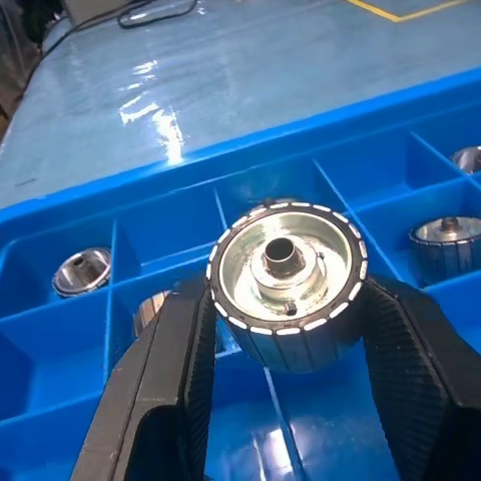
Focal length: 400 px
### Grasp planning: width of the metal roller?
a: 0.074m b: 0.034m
b

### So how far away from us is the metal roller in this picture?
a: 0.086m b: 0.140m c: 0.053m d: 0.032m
a

